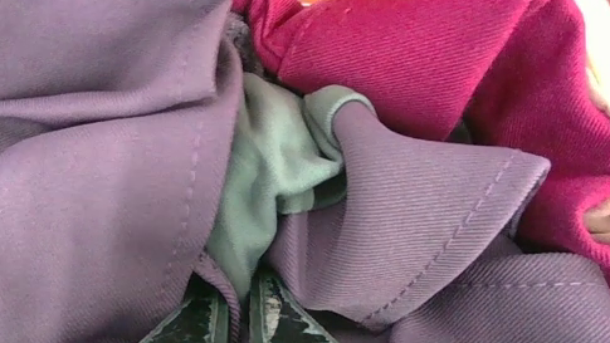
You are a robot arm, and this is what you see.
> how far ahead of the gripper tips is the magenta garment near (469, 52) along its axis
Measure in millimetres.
6 millimetres.
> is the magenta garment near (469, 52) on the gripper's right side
Yes.
